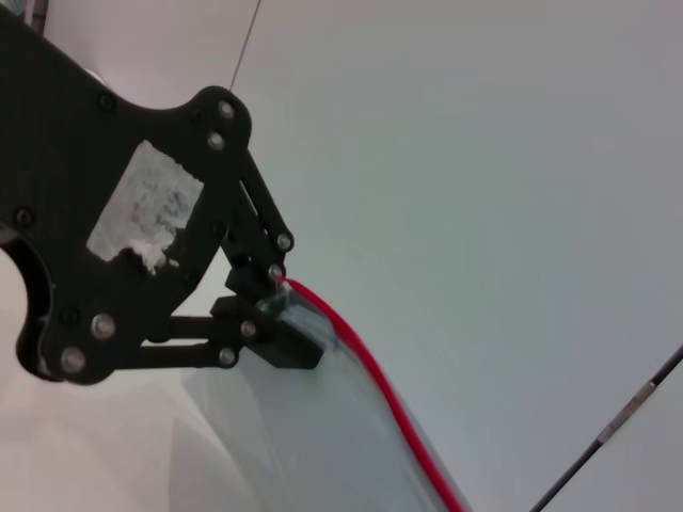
What distance is point (537, 36) from the camera at? No need to be exact. -> 32 cm
Give me the range from the camera to point (630, 272). No need to be exact. -> 31 cm
Please report the distance between the lens and point (43, 148). No need to be exact. -> 12 cm
Looking at this photo, what's the depth of point (323, 143)? No need to be exact. -> 42 cm
How far from the camera would you say point (479, 50) is? No need to be exact. -> 34 cm
Work out how far point (443, 427) is from the camera's viewpoint. No need to be exact. -> 38 cm
